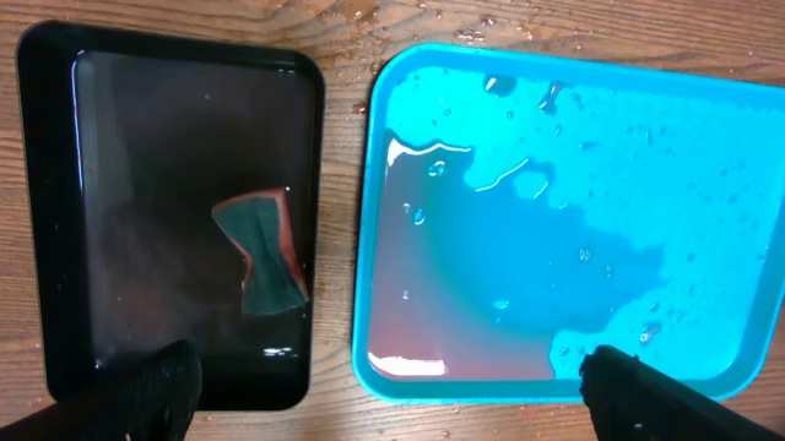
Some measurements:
Q: In the direction the fingers point, how far is the pinkish puddle at (417, 331) ahead of the jaws?
A: 20.7 centimeters
Q: How far should the hand move laterally to line up with the pinkish puddle at (417, 331)?
A: Right by 2.1 centimeters
